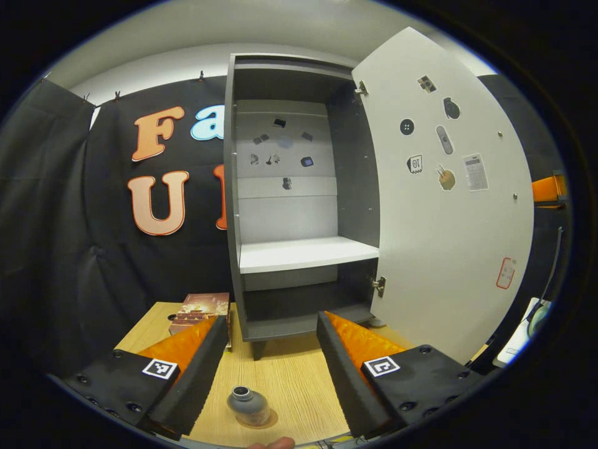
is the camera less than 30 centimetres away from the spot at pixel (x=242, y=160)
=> No.
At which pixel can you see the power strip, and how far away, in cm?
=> No power strip in view, so I can't say.
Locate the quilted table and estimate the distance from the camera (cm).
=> No quilted table in view, so I can't say.
